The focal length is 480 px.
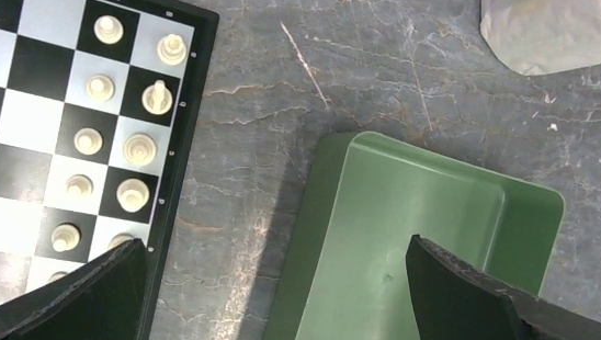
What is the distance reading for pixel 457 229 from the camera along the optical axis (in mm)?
394

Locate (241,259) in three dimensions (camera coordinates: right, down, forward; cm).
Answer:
(-4.2, 6.4, 33.7)

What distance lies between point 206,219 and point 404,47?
0.196 meters

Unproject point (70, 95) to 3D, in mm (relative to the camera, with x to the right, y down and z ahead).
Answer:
(-137, -44, 278)

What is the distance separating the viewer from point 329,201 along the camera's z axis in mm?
297

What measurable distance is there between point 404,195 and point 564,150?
0.536ft

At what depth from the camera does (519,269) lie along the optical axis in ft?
1.230

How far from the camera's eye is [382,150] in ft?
1.184

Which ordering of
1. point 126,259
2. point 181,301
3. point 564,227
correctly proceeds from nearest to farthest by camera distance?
point 126,259
point 181,301
point 564,227

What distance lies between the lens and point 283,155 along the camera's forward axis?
0.341m

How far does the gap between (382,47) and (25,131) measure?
0.248m

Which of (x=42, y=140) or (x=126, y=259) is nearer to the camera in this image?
(x=126, y=259)

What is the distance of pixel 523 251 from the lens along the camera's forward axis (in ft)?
1.230

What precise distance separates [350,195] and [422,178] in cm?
6.3

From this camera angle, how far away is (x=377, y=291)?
0.374 meters

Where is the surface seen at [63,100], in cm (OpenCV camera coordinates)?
(-14.1, -4.1, 27.7)

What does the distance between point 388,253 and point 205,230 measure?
14.6 cm

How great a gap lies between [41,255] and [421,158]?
0.271 metres

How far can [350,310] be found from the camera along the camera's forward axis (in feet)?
1.205

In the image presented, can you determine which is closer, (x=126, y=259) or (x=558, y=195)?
(x=126, y=259)

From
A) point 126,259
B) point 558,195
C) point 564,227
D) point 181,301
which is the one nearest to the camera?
point 126,259

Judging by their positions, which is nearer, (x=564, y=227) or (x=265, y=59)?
(x=265, y=59)

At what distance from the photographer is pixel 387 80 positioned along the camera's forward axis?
0.364 m
